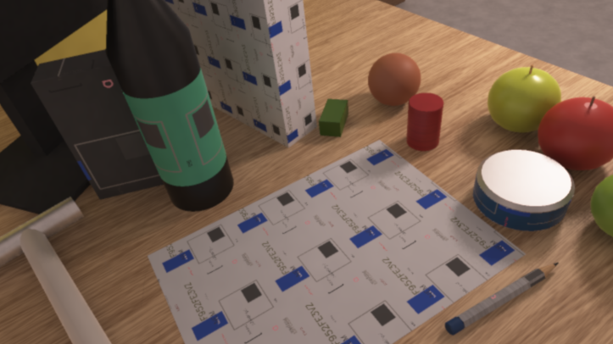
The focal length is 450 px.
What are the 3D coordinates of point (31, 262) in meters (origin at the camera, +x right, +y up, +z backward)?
(-0.273, -0.090, -0.442)

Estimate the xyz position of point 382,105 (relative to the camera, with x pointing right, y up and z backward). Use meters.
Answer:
(0.101, 0.088, -0.608)

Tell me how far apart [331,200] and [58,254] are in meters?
0.296

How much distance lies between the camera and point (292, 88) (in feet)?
1.710

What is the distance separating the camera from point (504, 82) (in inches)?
20.11

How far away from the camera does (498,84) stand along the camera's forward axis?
20.41 inches

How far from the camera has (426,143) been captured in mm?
525

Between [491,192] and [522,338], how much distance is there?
131 millimetres

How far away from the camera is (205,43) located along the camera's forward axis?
0.563 meters

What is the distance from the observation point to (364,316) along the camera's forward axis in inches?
15.30

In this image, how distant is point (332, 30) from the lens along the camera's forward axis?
0.785 m

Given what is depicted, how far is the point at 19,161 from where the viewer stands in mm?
587

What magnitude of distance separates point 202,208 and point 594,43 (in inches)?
78.69

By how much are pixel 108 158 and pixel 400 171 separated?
1.063 feet

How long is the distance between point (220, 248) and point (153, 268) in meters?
0.068

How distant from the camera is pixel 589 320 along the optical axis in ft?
1.207

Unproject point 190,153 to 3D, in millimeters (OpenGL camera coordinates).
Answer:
(-115, 18, -447)
